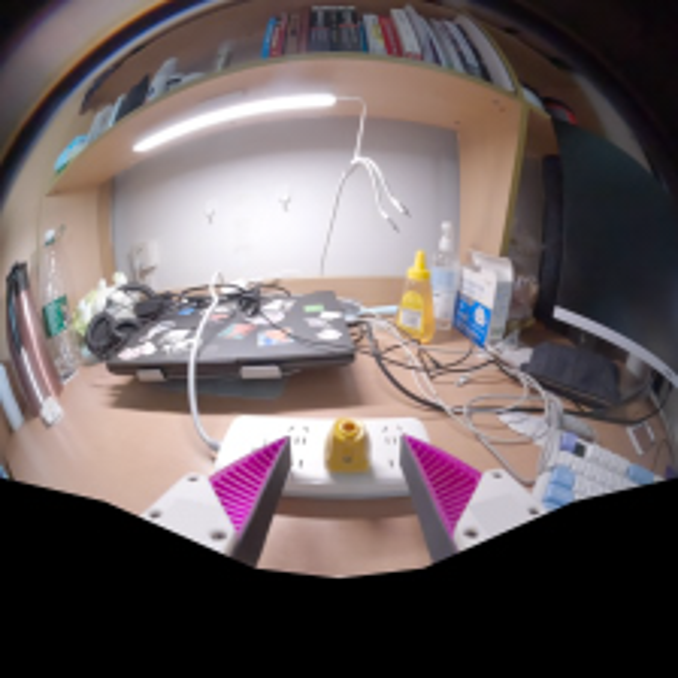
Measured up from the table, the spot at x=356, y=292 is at 2 inches.
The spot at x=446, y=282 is 4 inches above the table.
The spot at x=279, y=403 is 0 inches above the table.
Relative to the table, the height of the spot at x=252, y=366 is 2 inches.
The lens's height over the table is 8 inches.
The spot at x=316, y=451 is 1 inch above the table.
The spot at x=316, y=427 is 1 inch above the table.
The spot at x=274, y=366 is 2 inches above the table.
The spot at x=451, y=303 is 2 inches above the table.
